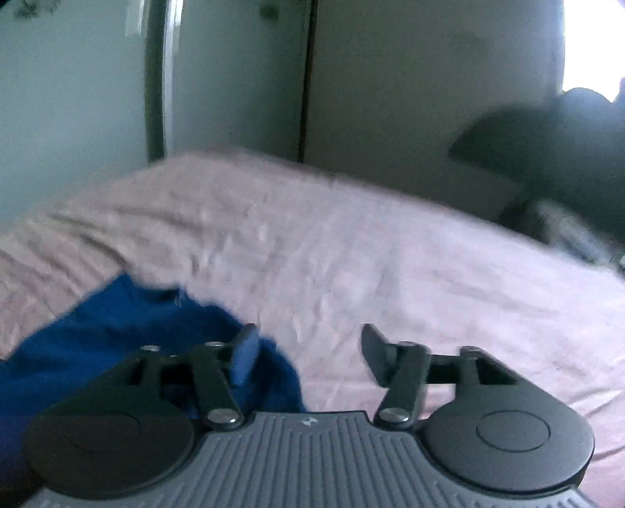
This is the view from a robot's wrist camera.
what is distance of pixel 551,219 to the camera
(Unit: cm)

66.0 centimeters

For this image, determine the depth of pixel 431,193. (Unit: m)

1.205 meters

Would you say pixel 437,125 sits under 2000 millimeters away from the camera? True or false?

True

